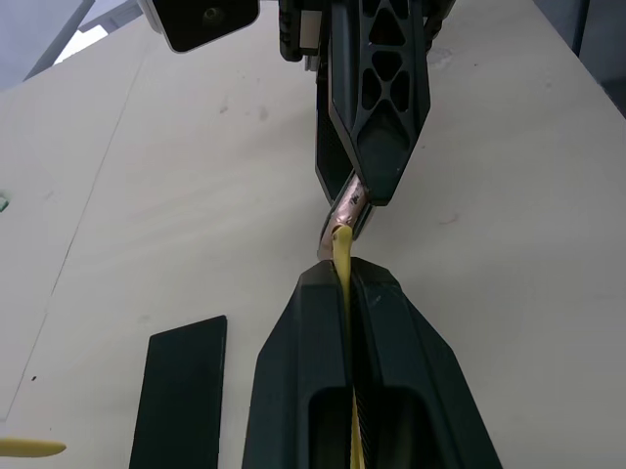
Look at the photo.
Depth of the yellow strap at (342, 256) minus depth of pixel (395, 348) (millimetres)? -> 25
Depth to pixel (127, 97), please. Use millimetres. -> 463
What depth does the camera see pixel (84, 281) at (millimetres)? -> 299
For this image, determine the depth of pixel (232, 278). Use millimetres. -> 237
